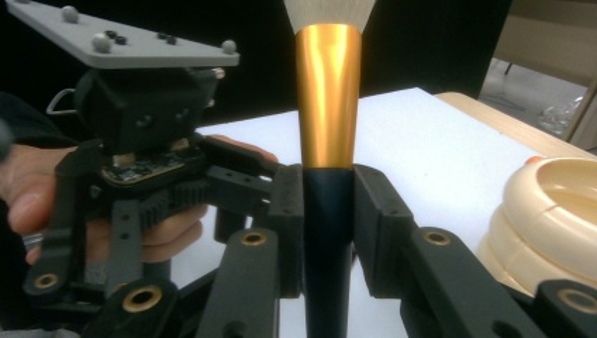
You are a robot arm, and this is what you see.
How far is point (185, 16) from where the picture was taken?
In this image, the depth of point (185, 16) is roughly 750 mm.
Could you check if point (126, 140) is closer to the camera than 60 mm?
No
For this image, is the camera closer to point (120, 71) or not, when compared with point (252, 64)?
Yes
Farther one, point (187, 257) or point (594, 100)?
Of the two, point (187, 257) and point (594, 100), the farther is point (594, 100).
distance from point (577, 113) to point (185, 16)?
Point (577, 113) and point (185, 16) sit about 1762 mm from each other.
